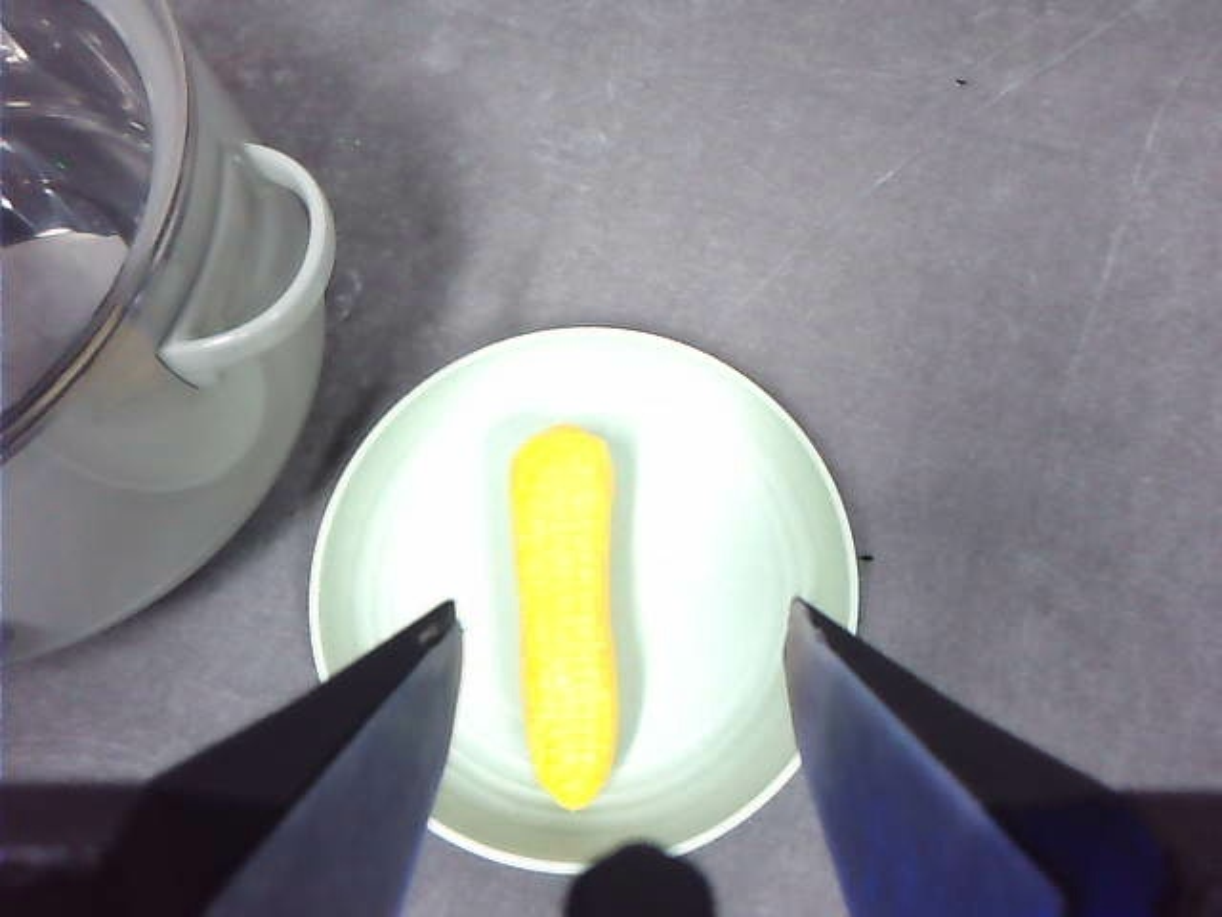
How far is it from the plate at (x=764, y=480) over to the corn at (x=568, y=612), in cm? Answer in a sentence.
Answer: It's about 9.9 cm.
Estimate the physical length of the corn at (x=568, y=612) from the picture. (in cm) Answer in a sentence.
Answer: I'd put the corn at (x=568, y=612) at 13.5 cm.
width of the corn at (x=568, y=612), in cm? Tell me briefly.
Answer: Roughly 3.2 cm.
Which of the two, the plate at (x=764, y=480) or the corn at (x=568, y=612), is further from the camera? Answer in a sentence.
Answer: The plate is more distant.
